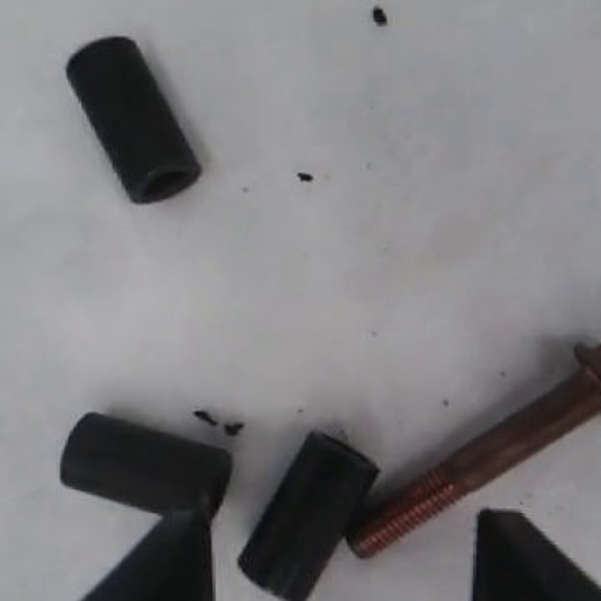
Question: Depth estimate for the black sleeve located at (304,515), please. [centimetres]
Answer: 16.9 centimetres or so.

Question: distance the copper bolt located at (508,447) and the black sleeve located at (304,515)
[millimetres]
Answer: Somewhere around 45 millimetres.

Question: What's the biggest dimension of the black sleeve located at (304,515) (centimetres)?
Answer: I'd put the black sleeve located at (304,515) at 3.3 centimetres.

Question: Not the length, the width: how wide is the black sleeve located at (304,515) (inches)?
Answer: Looks like 0.7 inches.

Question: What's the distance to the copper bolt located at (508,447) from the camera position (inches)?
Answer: Approximately 6.7 inches.

